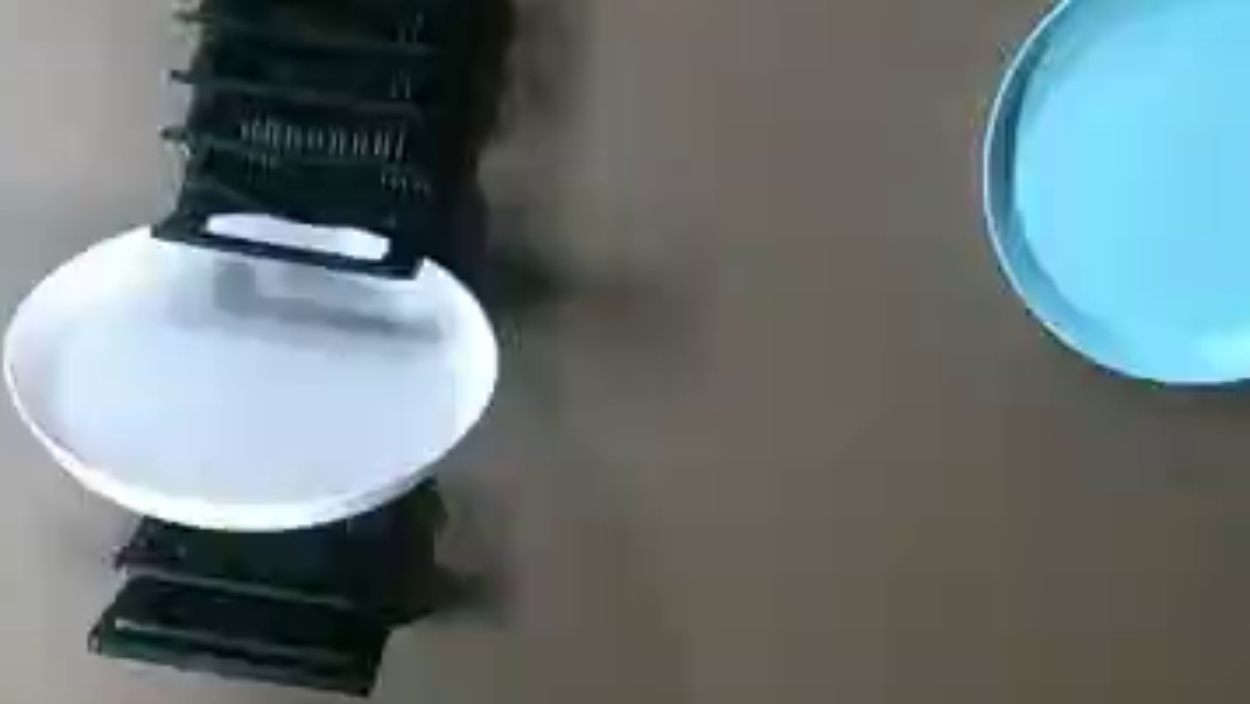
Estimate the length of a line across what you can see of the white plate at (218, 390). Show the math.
Actual size ≈ 17.6 cm
Edges: (6, 358), (479, 414)
Size in the image = √((479 - 6)² + (414 - 358)²) = 476 px
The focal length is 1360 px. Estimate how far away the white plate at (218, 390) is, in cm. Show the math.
Depth = focal length · actual size / size in the image = 1360 · 17.6 / 476 = 50.3 cm
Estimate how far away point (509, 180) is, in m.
0.597
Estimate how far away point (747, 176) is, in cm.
59.1
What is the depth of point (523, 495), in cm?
61.6
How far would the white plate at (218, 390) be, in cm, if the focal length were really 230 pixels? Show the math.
Depth = focal length · actual size / size in the image = 230 · 17.6 / 476 = 8.5 cm
